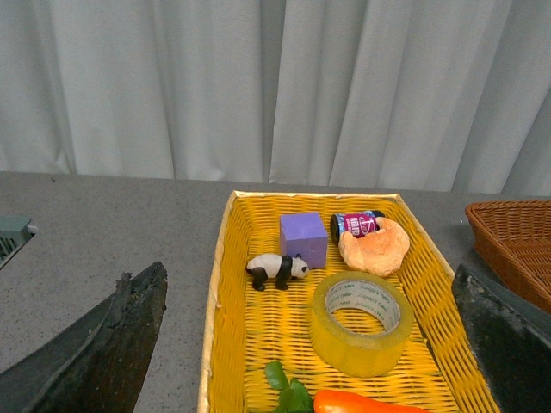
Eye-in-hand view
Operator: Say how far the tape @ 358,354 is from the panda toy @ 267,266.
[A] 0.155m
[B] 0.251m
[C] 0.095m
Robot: [A] 0.155m
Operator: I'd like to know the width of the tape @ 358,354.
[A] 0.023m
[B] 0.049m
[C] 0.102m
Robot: [C] 0.102m
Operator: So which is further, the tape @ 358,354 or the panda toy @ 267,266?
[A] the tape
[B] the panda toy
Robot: [B] the panda toy
